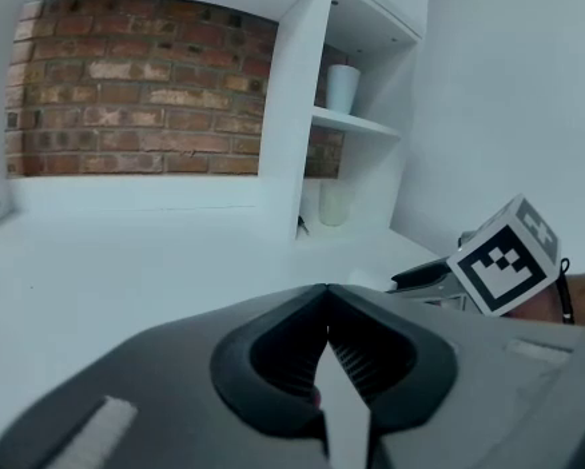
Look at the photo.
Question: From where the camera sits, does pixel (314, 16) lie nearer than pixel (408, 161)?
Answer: yes

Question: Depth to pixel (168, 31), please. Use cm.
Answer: 32.4 cm

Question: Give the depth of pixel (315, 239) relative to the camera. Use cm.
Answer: 41.0 cm

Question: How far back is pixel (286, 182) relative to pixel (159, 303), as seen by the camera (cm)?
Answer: 12.0 cm

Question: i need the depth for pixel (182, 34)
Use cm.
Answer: 34.0 cm

